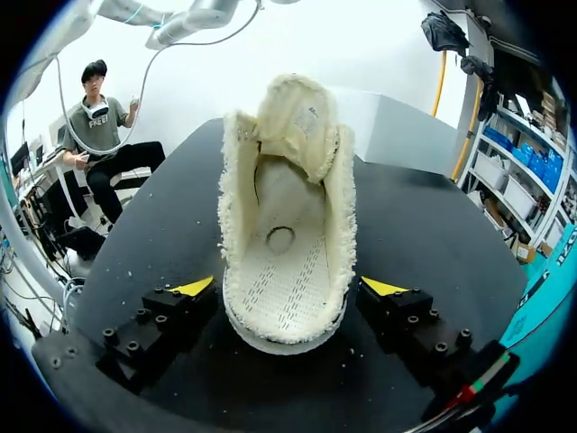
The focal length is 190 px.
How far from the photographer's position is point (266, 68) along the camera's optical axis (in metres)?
1.059

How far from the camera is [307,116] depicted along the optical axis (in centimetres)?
15.4

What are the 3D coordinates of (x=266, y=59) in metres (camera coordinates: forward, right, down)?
(1.009, -0.164, -1.105)

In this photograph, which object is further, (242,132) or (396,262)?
(396,262)

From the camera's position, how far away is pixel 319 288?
120mm

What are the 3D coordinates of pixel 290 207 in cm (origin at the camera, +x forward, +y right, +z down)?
(18.9, 0.1, -0.8)

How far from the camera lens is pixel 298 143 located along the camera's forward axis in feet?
0.587

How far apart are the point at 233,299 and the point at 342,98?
48.7 cm

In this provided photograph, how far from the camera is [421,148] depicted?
0.336 metres

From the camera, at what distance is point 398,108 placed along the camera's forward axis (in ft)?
0.903

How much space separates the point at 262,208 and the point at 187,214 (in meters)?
0.083

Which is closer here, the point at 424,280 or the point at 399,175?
the point at 424,280

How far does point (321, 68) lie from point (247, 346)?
1.562m

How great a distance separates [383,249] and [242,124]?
0.168 m

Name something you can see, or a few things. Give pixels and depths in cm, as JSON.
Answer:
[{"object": "shoe", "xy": [283, 226], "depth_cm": 16.6}]

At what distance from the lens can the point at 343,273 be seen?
3.53 inches

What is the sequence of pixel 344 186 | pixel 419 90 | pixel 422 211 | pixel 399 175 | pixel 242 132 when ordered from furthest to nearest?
1. pixel 419 90
2. pixel 399 175
3. pixel 422 211
4. pixel 242 132
5. pixel 344 186

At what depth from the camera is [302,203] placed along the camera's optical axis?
19.4 cm
